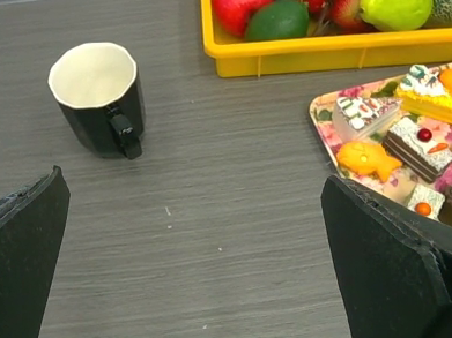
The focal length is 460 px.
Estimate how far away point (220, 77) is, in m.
0.561
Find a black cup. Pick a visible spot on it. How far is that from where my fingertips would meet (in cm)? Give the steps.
Where the fingertips would meet: at (197, 187), depth: about 14.9 cm
Black cup: at (93, 80), depth: about 45.9 cm
Ahead = object depth - fingertip depth = 45.9 - 14.9 = 31.0 cm
Right of the fingertips: about -11.3 cm
Down from the fingertips: about -7.0 cm
Straight-line distance = sqrt(ahead^2 + right^2 + down^2) = sqrt(31.0^2 + (-11.3)^2 + (-7.0)^2) = 33.7 cm
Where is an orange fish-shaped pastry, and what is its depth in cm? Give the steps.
Pixel: (367, 158)
Edges: (339, 151), (398, 167)
Apparent size = sqrt((398 - 339)^2 + (167 - 151)^2) = 61 px
Actual size: about 6.1 cm
Distance from the camera = focal length * actual size / apparent size = 460 * 6.1 / 61 = 46.0 cm
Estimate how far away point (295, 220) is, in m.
0.449
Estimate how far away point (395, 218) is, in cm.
10.1
